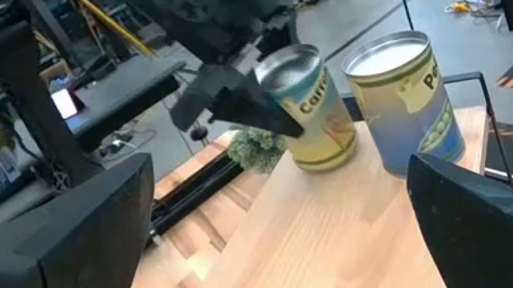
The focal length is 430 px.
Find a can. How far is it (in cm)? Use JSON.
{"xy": [390, 70], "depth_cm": 30.3}
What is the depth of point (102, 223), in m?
0.076
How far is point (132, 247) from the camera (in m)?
0.092
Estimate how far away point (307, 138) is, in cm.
38.6
